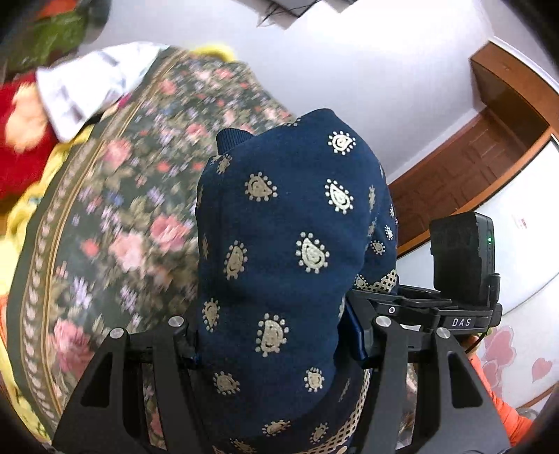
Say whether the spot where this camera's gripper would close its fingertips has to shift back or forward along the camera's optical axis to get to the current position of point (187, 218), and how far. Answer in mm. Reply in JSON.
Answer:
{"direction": "forward", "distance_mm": 190}

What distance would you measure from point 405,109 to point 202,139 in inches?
74.30

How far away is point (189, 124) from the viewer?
0.412 m

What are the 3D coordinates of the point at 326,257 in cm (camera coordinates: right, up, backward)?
(1.5, -1.0, -6.7)

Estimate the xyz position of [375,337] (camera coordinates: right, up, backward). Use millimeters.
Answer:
(37, -44, -70)

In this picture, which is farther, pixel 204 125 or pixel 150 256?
pixel 204 125

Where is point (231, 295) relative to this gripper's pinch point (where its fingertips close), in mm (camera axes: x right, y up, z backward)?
(-15, 12, 65)

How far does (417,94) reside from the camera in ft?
4.360

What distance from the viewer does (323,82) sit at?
1268mm

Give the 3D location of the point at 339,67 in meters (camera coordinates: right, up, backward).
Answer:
(0.417, 1.099, -1.162)

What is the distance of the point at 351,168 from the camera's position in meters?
0.075

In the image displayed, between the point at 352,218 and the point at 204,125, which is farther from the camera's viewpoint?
the point at 204,125

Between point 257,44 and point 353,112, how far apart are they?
0.933 m

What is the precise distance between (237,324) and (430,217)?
2.270 meters

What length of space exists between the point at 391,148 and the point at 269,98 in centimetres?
172.0

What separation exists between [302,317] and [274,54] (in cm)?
149.1

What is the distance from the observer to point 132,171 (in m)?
0.260

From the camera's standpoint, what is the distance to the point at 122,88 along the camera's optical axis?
0.322 meters

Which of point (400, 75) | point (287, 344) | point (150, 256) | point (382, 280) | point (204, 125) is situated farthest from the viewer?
point (400, 75)

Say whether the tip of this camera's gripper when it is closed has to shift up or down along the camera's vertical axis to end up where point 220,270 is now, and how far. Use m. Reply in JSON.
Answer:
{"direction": "up", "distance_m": 0.020}

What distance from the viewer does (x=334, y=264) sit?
2.69 inches

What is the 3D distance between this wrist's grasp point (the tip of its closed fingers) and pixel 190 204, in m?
0.259

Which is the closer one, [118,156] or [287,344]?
[287,344]

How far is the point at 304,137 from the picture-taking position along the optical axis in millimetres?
74

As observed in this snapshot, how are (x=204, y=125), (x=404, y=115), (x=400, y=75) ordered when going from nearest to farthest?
(x=204, y=125), (x=400, y=75), (x=404, y=115)

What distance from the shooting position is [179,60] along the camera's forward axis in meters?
0.439

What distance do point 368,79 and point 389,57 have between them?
273mm
